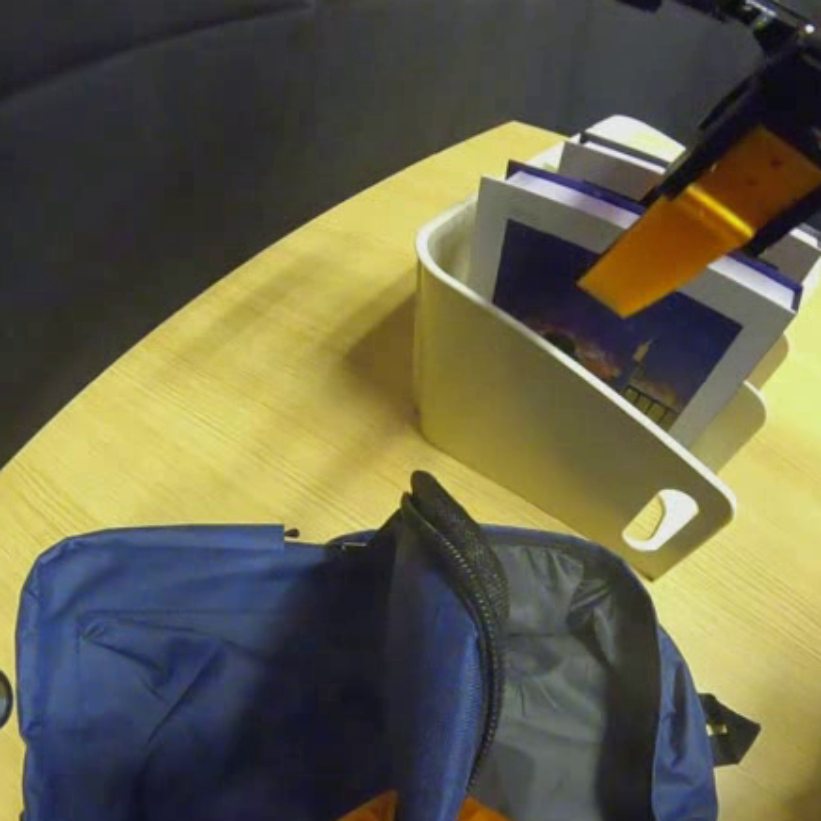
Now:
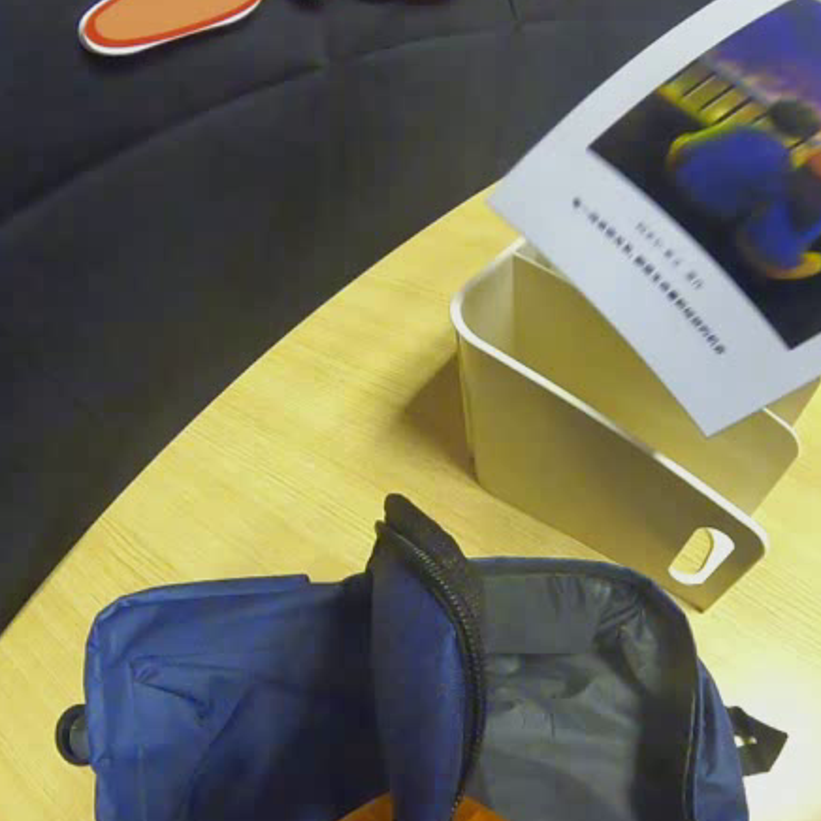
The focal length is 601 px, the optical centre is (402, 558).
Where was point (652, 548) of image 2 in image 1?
[606, 512]
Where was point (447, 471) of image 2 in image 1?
[389, 423]
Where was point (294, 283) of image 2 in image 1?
[241, 221]
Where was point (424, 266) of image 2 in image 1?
[372, 216]
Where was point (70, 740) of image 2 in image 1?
out of view
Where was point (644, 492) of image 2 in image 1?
[609, 451]
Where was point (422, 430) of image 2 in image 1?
[364, 378]
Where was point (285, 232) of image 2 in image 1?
[240, 165]
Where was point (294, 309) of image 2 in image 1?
[237, 249]
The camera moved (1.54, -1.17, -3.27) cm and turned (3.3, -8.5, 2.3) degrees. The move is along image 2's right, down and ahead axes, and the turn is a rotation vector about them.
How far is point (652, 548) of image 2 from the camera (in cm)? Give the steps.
Same point in image 1: (606, 512)
Lens distortion: too large to triangulate
Estimated depth ~ 39.3 cm
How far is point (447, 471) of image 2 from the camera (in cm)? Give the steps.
Same point in image 1: (389, 423)
Lens distortion: too large to triangulate
Estimated depth ~ 50.2 cm
